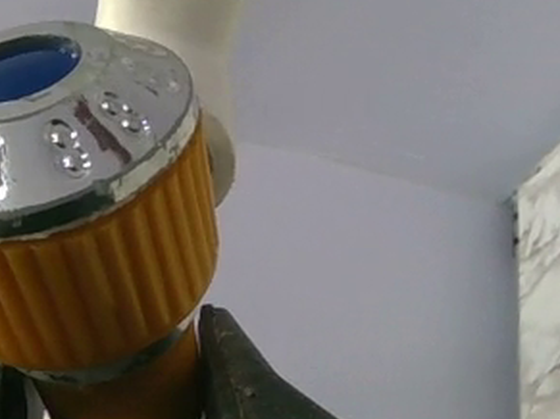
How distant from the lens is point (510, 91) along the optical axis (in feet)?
2.645

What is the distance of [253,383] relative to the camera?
107 millimetres

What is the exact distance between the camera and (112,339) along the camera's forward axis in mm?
98

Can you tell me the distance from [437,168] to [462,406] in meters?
0.252

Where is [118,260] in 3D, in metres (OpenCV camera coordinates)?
(-0.018, 0.006, 0.092)

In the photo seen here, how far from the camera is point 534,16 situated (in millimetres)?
726

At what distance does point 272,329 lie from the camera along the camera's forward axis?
81.6 cm

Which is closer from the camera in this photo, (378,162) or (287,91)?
(287,91)

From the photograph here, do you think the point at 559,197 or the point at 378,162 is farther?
the point at 378,162

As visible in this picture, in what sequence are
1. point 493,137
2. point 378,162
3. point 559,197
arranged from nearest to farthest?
1. point 559,197
2. point 493,137
3. point 378,162

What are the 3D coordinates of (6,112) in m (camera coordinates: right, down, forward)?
(-0.030, -0.011, 0.088)

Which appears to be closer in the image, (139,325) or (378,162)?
(139,325)

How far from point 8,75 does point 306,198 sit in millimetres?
809

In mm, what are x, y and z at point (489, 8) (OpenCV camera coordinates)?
(169, -166, 723)

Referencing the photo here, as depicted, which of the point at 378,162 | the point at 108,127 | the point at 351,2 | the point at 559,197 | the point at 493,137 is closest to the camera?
the point at 108,127

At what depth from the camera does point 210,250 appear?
107 millimetres

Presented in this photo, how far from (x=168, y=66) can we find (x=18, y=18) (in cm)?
74.7

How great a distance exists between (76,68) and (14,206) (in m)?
0.019

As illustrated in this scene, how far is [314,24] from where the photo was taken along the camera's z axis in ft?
2.488

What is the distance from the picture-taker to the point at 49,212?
0.279ft

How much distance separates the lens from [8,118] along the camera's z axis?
8.7 cm

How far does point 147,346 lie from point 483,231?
86.7cm

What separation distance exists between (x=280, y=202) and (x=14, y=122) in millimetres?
805
